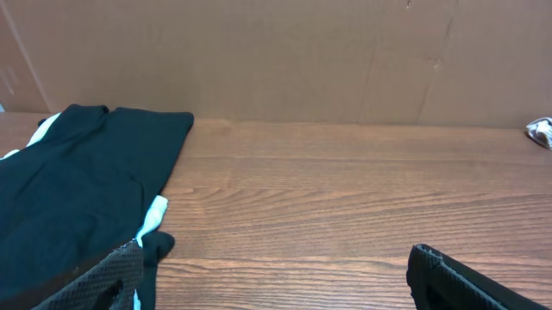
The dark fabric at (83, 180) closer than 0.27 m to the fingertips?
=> No.
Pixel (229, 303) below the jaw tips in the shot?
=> Yes.
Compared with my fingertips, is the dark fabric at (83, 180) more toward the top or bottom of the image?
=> Top.
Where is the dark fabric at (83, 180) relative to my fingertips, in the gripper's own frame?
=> 0.238 m left / 0.105 m down / 0.222 m forward.
